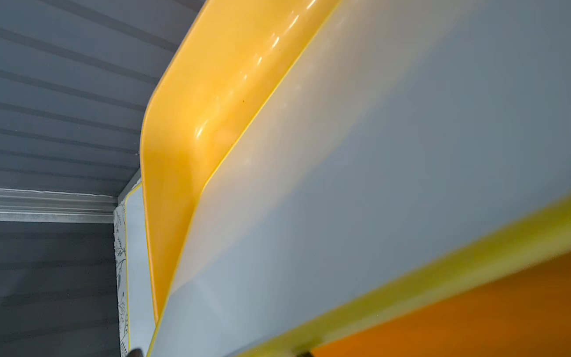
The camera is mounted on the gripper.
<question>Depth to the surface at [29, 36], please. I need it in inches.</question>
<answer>10.1 in</answer>
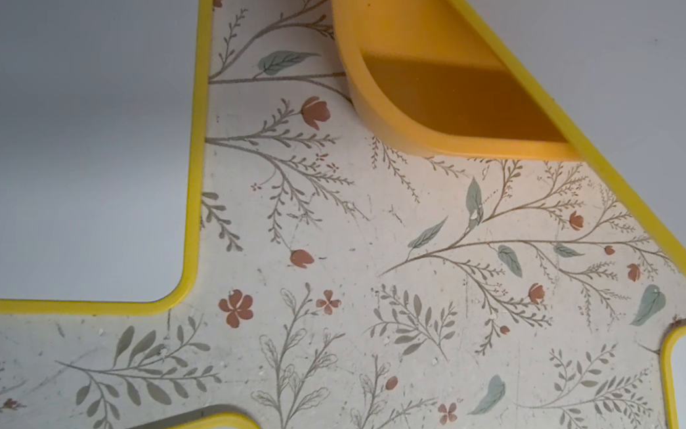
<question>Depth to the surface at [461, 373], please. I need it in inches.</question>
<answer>9.7 in</answer>
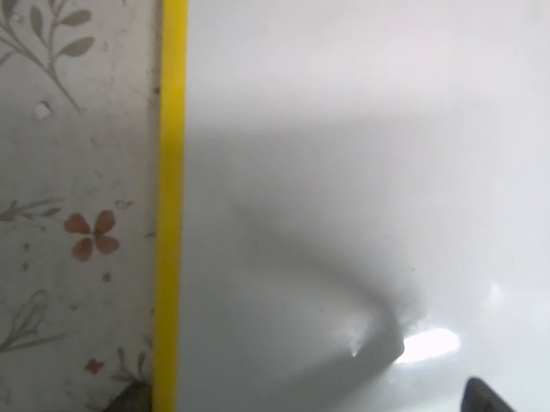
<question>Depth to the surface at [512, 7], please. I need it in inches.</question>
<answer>4.2 in</answer>
